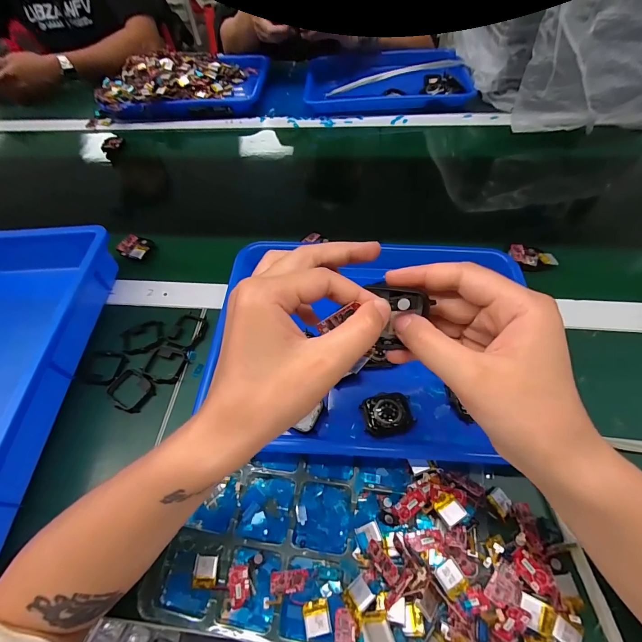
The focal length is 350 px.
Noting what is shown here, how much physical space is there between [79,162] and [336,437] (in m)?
1.205

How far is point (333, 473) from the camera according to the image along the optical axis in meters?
0.330

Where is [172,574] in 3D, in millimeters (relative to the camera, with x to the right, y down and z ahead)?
(-121, 206, 284)

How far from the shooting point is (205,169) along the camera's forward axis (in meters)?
1.563

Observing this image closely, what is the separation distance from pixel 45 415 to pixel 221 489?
0.625 ft

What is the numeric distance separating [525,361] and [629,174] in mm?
1762

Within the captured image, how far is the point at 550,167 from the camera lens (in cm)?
61.0

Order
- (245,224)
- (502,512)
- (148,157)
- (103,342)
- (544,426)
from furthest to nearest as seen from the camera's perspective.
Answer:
(245,224) > (148,157) > (103,342) > (502,512) > (544,426)

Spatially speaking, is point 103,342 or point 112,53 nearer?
point 103,342

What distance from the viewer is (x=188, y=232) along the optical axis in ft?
5.337

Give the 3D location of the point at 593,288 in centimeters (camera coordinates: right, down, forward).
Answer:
(129.6, -15.3, 166.0)

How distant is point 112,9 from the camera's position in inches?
33.69

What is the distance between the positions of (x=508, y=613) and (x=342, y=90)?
0.827m

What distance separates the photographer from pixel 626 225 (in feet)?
4.845

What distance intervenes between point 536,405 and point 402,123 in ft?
2.067

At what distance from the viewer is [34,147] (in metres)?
0.883

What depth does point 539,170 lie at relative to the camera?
0.626 metres

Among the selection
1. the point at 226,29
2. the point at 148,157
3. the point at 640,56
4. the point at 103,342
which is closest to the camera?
the point at 103,342

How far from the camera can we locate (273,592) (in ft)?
0.861

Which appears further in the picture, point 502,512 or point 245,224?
point 245,224

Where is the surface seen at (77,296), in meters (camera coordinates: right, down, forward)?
(-0.264, -0.027, 0.379)

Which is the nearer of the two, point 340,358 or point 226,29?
point 340,358

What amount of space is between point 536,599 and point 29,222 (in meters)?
1.232
